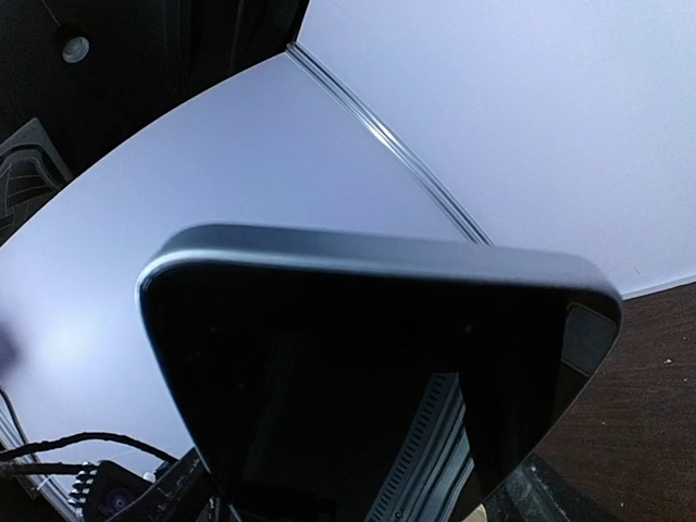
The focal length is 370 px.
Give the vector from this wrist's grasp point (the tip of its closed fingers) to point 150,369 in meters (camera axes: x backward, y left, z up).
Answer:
(-0.441, 0.340, -0.130)

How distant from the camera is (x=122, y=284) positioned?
0.55 m

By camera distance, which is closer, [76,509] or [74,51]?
[76,509]

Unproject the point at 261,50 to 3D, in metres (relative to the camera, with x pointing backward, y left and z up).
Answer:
(-2.155, 0.616, 1.394)

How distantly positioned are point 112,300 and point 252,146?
16.20 inches

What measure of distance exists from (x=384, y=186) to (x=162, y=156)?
1.577 ft

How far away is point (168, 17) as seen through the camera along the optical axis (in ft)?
4.52

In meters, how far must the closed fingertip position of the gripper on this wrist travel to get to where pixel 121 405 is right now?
0.59

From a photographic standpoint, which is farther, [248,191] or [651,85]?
[248,191]

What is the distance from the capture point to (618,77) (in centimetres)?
41.4

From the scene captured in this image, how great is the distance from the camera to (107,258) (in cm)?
55.0

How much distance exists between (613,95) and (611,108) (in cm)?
2.4

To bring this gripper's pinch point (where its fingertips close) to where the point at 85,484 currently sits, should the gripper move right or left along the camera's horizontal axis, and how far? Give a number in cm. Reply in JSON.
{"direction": "left", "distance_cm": 12.1}

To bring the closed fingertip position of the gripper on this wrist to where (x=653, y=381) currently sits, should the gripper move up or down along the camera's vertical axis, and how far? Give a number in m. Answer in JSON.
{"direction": "down", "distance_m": 0.132}

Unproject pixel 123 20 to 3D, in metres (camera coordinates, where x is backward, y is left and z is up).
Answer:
(-1.177, 1.022, 1.059)

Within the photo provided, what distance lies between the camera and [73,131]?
1.49m

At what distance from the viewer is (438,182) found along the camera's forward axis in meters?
0.85

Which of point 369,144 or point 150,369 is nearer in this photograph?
point 150,369

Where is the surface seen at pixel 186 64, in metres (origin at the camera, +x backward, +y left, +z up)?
(-1.776, 0.962, 1.116)

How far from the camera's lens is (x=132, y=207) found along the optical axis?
1.942 feet

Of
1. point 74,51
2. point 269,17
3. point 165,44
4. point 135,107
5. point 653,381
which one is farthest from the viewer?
point 269,17

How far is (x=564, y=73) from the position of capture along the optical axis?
0.48 meters

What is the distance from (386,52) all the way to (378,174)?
0.908ft

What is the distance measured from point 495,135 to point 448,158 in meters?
0.14

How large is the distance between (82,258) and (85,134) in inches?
63.39

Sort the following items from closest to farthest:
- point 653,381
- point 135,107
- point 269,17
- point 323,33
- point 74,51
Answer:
1. point 653,381
2. point 323,33
3. point 74,51
4. point 135,107
5. point 269,17

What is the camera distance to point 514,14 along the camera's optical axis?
46.8 centimetres
